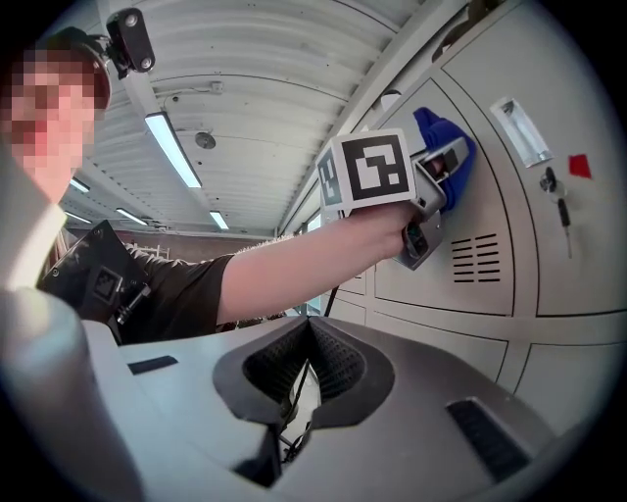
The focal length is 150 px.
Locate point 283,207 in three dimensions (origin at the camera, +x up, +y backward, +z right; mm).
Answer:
(881, -3212, -628)

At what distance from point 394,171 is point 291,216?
3.278 meters

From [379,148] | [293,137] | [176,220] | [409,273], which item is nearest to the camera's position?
[379,148]

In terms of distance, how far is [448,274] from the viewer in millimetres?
174

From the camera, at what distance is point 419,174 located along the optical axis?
0.108 meters

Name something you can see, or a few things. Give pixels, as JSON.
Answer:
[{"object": "door", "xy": [490, 216]}]

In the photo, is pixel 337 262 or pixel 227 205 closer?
pixel 337 262

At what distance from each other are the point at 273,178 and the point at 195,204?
2.013 metres

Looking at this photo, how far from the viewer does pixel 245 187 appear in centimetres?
236.9

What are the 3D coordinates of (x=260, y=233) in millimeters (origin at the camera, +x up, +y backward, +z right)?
(406, -4481, -1616)

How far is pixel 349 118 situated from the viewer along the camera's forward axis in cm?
101.5

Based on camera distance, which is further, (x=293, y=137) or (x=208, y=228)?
(x=208, y=228)

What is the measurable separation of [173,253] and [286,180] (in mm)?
4260

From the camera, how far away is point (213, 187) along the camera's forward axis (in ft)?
7.384

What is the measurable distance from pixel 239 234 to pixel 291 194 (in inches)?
95.70

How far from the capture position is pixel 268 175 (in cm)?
211.4

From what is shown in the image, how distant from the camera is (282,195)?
2.724 meters

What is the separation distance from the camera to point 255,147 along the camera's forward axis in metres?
1.534
